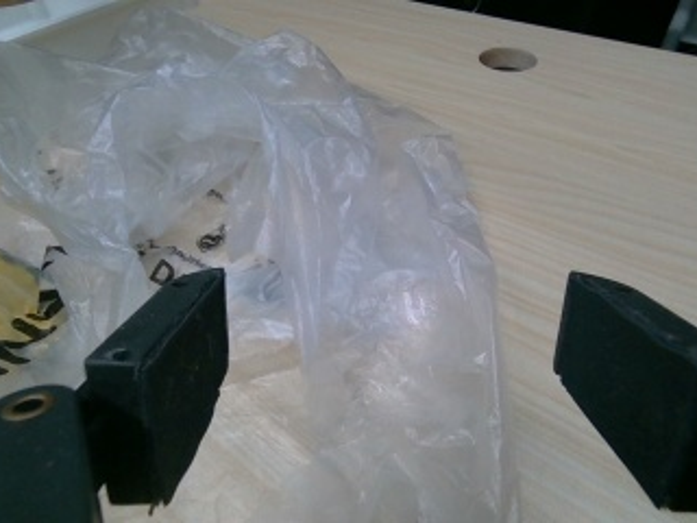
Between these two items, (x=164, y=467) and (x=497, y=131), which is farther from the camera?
(x=497, y=131)

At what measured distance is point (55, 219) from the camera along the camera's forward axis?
223 millimetres

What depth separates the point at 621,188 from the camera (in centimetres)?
28.5

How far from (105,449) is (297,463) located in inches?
4.89

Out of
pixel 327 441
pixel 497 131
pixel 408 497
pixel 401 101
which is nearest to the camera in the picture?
pixel 408 497

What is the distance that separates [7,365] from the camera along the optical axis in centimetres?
19.2

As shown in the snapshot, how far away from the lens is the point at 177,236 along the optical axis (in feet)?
0.880

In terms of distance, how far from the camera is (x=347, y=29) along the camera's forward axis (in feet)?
1.574

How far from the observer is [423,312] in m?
0.215

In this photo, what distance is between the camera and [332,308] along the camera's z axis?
221 mm

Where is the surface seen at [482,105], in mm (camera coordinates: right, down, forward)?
(102, -118, 359)

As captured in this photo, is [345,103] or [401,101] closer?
[345,103]

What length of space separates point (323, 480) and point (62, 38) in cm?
32.4

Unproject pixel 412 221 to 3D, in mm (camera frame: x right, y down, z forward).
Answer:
(32, -20, 239)

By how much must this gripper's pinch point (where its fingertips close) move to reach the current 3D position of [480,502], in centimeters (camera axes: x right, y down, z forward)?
(3.6, 7.4, 4.5)

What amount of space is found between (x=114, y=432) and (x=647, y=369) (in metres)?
0.080

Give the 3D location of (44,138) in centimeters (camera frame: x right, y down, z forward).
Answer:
(-15.5, -6.3, 24.0)

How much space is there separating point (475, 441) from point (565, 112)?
27.5cm

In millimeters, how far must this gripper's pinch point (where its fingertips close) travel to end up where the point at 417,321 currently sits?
106

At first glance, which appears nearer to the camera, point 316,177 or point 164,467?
point 164,467

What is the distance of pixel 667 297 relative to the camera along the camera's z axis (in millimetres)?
226

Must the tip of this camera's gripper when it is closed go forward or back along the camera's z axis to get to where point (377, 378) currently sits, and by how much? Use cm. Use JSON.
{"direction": "forward", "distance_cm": 8.7}

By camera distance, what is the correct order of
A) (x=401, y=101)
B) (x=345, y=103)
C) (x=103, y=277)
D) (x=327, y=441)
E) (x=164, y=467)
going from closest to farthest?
(x=164, y=467), (x=327, y=441), (x=103, y=277), (x=345, y=103), (x=401, y=101)

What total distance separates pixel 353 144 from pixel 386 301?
8.1cm

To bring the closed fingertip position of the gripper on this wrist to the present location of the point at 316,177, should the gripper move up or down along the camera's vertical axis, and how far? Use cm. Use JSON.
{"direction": "up", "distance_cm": 4.7}

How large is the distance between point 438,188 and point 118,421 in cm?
21.3

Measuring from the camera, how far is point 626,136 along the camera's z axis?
0.322m
